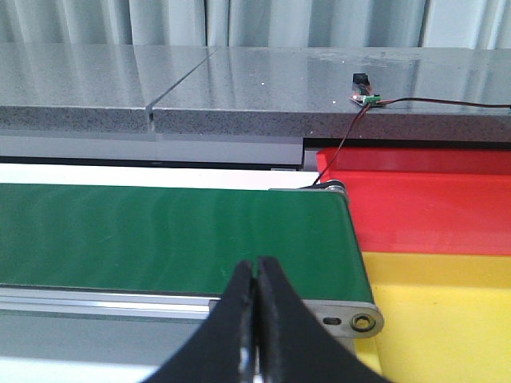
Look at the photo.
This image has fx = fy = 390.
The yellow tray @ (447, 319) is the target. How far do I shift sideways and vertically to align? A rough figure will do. 158 mm to the right, 153 mm down.
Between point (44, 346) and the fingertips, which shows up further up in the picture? The fingertips.
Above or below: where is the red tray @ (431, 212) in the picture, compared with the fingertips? Above.
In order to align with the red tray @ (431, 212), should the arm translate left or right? Right.
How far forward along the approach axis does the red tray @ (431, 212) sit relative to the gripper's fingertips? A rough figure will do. 346 mm.
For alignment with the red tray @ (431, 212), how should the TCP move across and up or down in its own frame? 214 mm to the right, 135 mm down.
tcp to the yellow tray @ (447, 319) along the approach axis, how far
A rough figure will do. 174 mm.
